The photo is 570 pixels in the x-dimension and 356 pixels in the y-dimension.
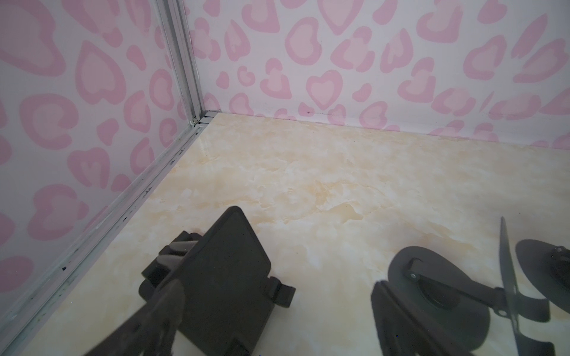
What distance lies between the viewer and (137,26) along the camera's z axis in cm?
32.2

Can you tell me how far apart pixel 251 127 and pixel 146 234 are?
258mm

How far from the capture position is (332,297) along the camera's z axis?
18.9 cm

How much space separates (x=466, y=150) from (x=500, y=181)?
0.256 feet

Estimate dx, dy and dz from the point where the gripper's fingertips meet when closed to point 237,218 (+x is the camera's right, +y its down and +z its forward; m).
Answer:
(-0.026, -0.025, 0.043)

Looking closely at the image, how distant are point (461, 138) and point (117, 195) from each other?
0.64 meters

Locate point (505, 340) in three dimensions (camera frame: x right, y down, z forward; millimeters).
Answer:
(192, 128, 167)

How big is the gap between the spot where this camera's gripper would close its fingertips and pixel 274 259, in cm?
12.4

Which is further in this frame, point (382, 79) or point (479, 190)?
point (382, 79)

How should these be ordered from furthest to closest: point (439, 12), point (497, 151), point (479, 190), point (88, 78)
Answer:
point (497, 151), point (439, 12), point (479, 190), point (88, 78)

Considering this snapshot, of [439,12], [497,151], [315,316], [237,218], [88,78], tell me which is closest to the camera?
[237,218]

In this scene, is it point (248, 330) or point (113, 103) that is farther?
point (113, 103)

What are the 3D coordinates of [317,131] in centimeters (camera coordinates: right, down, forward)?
(8.0, -8.8, 40.2)

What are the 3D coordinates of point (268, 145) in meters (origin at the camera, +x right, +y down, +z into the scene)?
(-0.017, -0.055, 0.362)

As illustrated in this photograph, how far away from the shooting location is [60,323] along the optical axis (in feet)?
0.56

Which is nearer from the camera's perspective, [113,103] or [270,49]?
[113,103]

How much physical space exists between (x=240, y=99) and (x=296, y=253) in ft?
1.20

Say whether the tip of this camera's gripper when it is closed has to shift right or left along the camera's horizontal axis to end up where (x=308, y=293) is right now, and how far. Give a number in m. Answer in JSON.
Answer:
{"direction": "right", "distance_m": 0.031}

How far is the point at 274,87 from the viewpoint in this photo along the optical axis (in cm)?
43.3

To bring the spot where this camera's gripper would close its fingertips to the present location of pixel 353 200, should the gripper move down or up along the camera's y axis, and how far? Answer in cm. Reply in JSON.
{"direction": "up", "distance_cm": 2.2}

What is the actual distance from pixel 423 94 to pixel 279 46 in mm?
296

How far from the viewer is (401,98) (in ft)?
1.32

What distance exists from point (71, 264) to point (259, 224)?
21.8 cm

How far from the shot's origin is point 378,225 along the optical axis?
24.5cm

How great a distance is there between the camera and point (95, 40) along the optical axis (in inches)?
10.47

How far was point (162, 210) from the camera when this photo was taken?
25.6 cm

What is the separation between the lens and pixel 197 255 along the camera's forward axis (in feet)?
0.37
